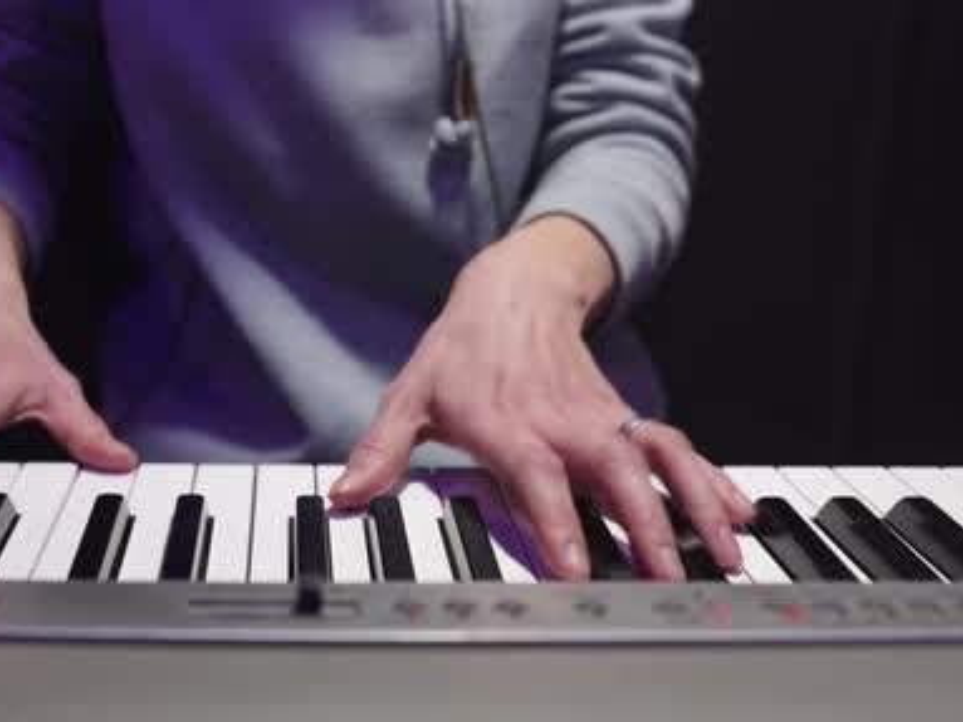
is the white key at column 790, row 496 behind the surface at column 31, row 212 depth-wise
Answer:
No
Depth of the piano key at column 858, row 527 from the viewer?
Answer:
About 25.6 inches
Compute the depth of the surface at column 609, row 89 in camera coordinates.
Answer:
About 35.8 inches
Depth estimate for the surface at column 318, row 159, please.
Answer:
About 36.6 inches
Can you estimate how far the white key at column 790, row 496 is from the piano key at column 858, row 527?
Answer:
About 1.6 inches
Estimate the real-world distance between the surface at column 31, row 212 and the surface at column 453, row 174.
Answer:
About 8.8 inches
